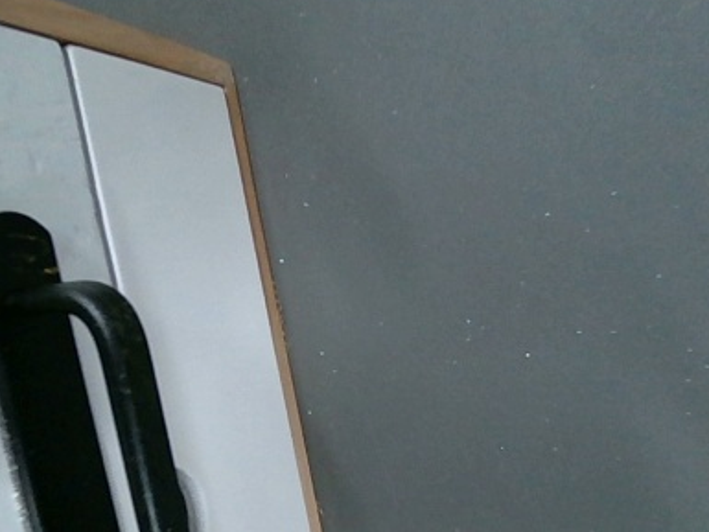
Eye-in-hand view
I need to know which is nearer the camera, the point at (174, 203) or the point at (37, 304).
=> The point at (37, 304).
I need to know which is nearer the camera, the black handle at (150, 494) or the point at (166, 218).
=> The black handle at (150, 494).
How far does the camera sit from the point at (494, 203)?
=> 307 millimetres.
